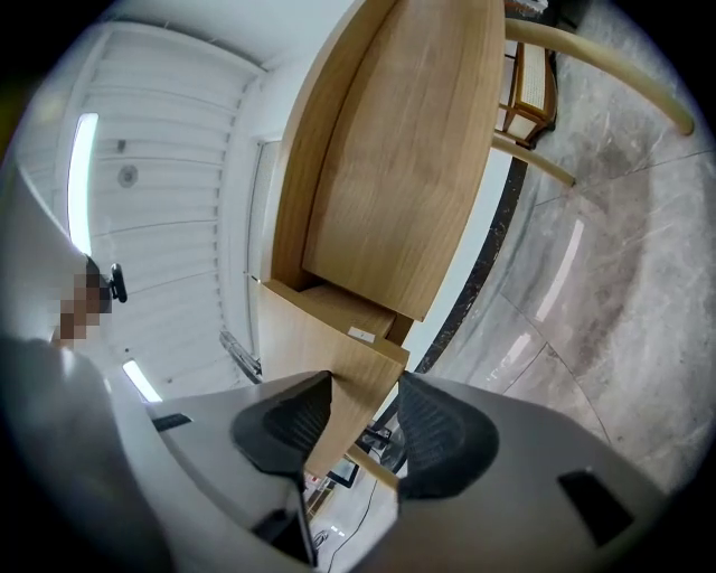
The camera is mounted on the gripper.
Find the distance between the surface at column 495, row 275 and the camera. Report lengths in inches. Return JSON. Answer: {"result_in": 32.3}
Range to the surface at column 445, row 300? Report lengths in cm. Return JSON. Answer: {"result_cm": 107.2}
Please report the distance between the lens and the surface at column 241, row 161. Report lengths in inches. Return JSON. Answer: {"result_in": 64.0}
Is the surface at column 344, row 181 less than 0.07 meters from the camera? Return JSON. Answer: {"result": false}
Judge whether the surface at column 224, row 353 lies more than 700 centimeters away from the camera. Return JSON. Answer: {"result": false}
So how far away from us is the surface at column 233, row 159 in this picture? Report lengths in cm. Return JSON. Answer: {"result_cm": 154.2}
